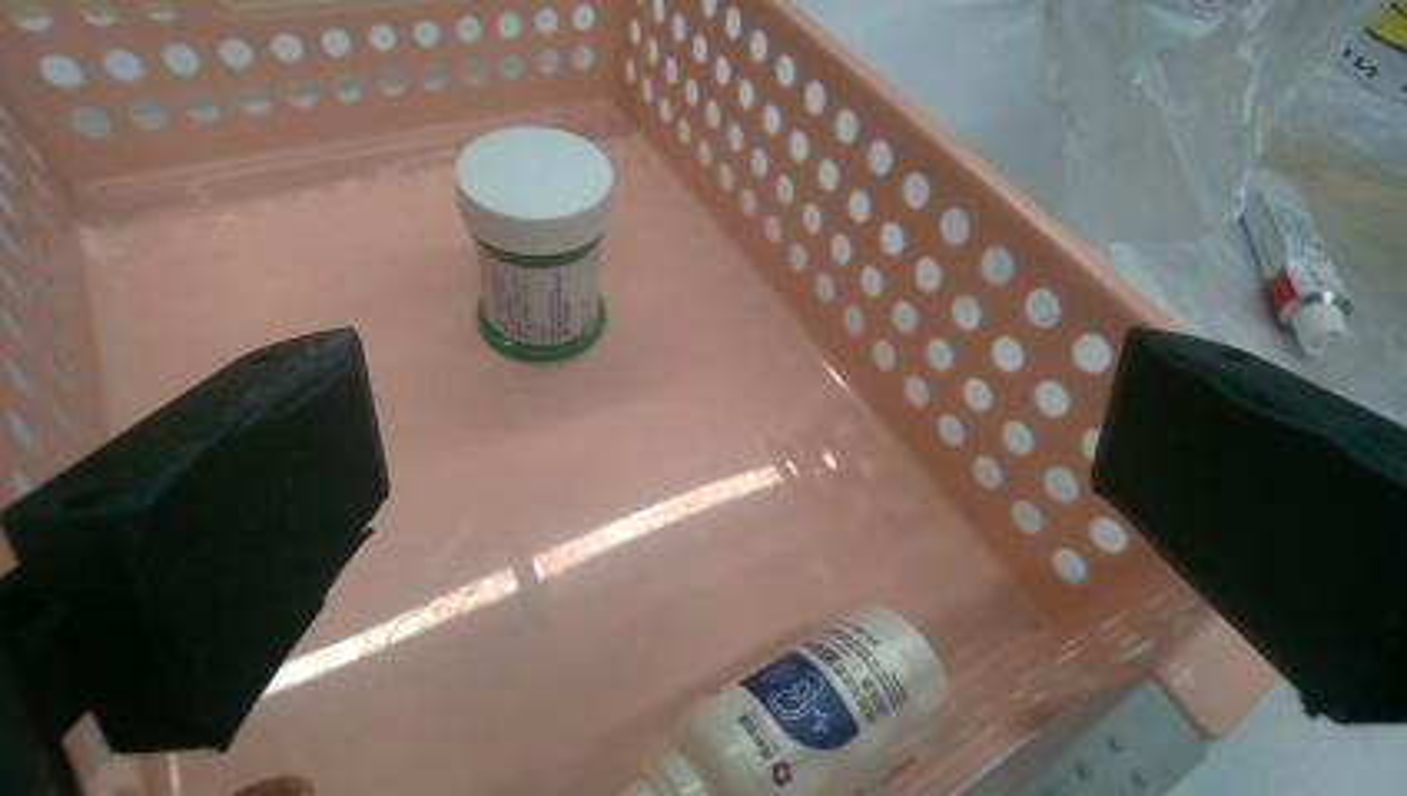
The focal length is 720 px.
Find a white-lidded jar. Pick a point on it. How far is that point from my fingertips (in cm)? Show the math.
Where the fingertips would meet: pixel (736, 367), depth: about 10.8 cm
White-lidded jar: pixel (535, 174), depth: about 18.5 cm
Forward = object depth - fingertip depth = 18.5 - 10.8 = 7.7 cm
Right of the fingertips: about -4.8 cm
Down from the fingertips: about -5.3 cm
Total distance = sqrt(forward^2 + right^2 + down^2) = sqrt(7.7^2 + (-4.8)^2 + (-5.3)^2) = 10.5 cm
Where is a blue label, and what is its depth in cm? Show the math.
Position in the image: (788, 688)
Edge pixels: (771, 664), (840, 744)
Size in the image = sqrt((840 - 771)^2 + (744 - 664)^2) = 106 px
Actual size: about 2.0 cm
Depth = focal length * actual size / size in the image = 720 * 2.0 / 106 = 13.6 cm
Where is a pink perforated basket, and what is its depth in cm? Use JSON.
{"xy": [804, 456], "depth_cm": 21.1}
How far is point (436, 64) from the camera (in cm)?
26.0
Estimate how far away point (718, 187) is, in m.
0.259
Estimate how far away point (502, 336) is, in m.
0.213
